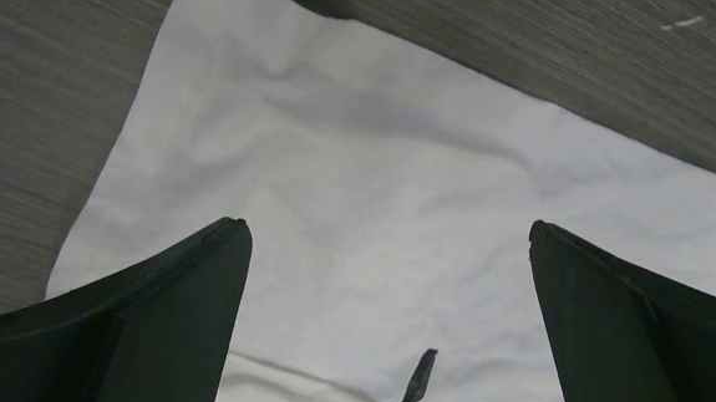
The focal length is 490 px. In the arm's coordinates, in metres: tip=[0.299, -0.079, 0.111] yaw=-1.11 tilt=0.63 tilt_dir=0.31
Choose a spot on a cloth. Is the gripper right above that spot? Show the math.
Cloth: at (389, 174)
Spot straight below the gripper: (368, 159)
Error right in the picture ~ 0.009 m
Error up in the picture ~ -0.008 m
Picture right, in the arm's axes = (cos(yaw), sin(yaw)) = (cos(-1.11), sin(-1.11)) = (0.445, -0.896)
Picture up, in the arm's axes = (-sin(yaw), cos(yaw)) = (0.896, 0.445)
Move = error right * picture right + error up * picture up = 0.009 * (0.445, -0.896) + (-0.008) * (0.896, 0.445) = (-0.003, -0.012) m
Goal = tip + move = (0.299, -0.079) + (-0.003, -0.012) = (0.296, -0.091) m
Distance to move = sqrt((-0.003)**2 + (-0.012)**2) = 0.012 m
Lined up (within 0.02 m)? 0.012 < 0.02, so yes
